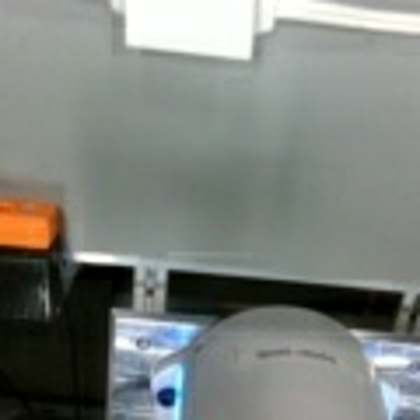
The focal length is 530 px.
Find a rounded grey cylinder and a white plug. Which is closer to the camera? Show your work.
Rounded grey cylinder: pixel (281, 362), depth ~ 34.0 cm
White plug: pixel (190, 26), depth ~ 17.8 cm
Comparison: 17.8 < 34.0
Answer: white plug
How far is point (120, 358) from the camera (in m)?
0.40
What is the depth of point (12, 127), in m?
0.22
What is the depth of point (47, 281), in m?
0.23
